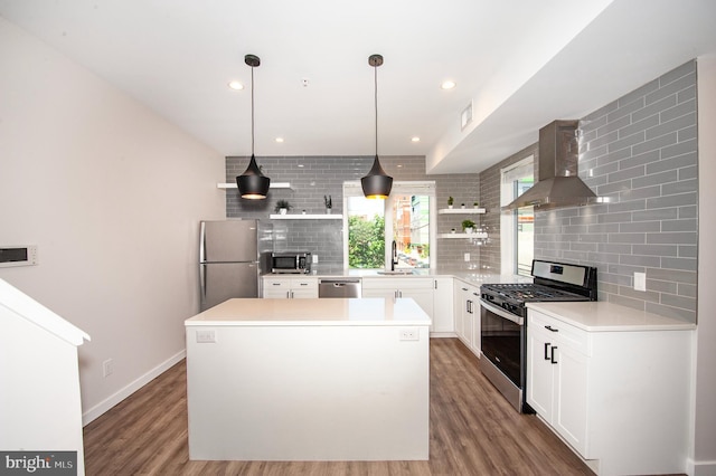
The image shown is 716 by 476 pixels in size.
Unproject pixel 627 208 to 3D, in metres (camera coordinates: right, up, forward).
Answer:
(1.88, 0.21, 2.23)

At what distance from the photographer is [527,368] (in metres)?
2.45

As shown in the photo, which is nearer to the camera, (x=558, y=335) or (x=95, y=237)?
(x=558, y=335)

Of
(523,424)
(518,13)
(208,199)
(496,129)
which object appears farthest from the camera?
(208,199)

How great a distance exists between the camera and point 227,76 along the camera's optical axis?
2514 millimetres

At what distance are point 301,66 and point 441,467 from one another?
286 centimetres

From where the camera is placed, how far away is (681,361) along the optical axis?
1824 mm

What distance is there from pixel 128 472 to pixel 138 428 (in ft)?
1.63

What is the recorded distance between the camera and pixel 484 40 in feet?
6.79

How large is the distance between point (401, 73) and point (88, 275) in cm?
286

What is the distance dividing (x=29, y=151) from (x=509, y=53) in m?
3.20

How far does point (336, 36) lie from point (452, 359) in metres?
3.31

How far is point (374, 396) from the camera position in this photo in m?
1.98

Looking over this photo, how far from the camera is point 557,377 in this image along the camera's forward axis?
2.10 meters

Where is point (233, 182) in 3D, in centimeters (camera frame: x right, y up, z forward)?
(-187, 83, 479)

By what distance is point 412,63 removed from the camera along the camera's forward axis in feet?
7.65

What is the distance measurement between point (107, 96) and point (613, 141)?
3.97 meters

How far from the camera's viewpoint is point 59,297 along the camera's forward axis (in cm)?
220

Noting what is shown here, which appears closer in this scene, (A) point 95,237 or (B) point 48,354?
(B) point 48,354

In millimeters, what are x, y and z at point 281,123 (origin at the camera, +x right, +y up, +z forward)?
(-844, 1263, 3520)

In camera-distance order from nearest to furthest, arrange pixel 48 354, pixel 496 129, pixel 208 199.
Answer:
pixel 48 354, pixel 496 129, pixel 208 199

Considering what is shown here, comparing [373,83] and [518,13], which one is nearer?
[518,13]

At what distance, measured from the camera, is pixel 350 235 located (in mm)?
4949
